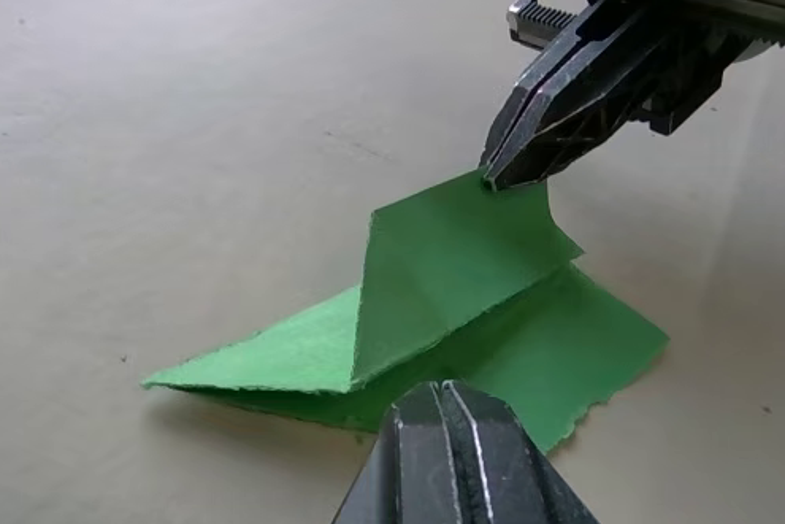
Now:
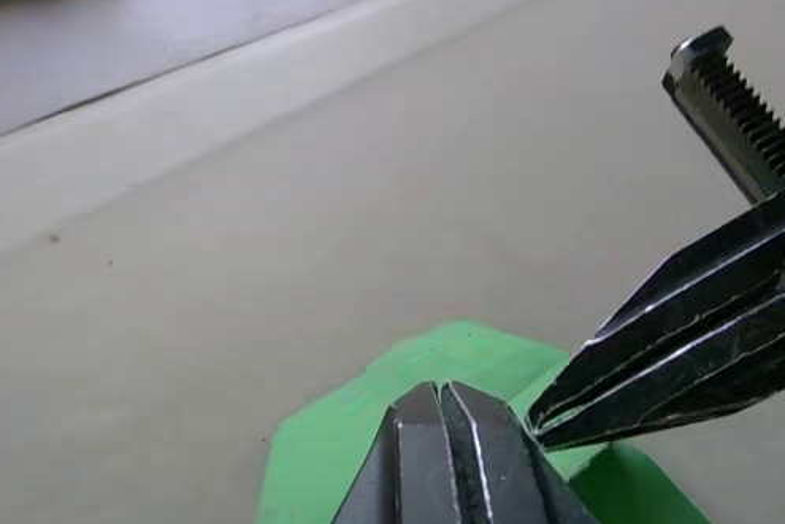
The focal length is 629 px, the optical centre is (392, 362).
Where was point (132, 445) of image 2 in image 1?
[32, 141]
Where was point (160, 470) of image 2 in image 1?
[59, 161]
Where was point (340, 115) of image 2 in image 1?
out of view
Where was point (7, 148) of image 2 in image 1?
out of view
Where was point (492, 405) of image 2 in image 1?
on the gripper
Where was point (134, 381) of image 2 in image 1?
[32, 99]
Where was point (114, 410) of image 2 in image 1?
[15, 116]
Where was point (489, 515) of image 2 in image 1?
on the gripper
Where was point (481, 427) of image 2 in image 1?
on the gripper
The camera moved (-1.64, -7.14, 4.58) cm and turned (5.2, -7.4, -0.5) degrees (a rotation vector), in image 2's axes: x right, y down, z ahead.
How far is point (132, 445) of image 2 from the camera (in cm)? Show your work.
In image 1: (32, 141)
Lens distortion: small
Without the rotation = (32, 141) rotated by (-5.2, 7.4, 0.5) degrees = (142, 212)
Disparity in y = 212 - 445 = -233 px
Pixels from centre = 212 - 362 = -150 px
Depth = (focal length * move down - pixels from centre * move ahead) / disparity = (629 * (-7.14) - (-150) * 4.58) / (-233) = (-4491.06 - (-687)) / (-233) = -3804.06 / (-233) = 16.3 cm
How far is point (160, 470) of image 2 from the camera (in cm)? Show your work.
In image 1: (59, 161)
Lens distortion: small
Without the rotation = (59, 161) rotated by (-5.2, 7.4, 0.5) degrees = (165, 229)
Disparity in y = 229 - 470 = -241 px
Pixels from centre = 229 - 362 = -133 px
Depth = (focal length * move down - pixels from centre * move ahead) / disparity = (629 * (-7.14) - (-133) * 4.58) / (-241) = (-4491.06 - (-609.14)) / (-241) = -3881.92 / (-241) = 16.1 cm
